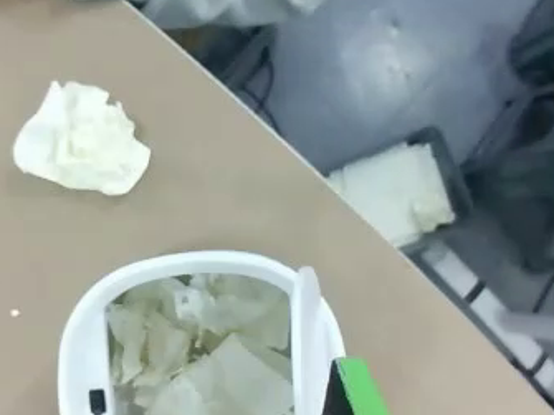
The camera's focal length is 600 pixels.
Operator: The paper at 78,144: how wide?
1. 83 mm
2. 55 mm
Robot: 1. 83 mm
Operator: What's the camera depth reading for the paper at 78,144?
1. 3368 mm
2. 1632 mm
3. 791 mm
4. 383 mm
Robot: 4. 383 mm
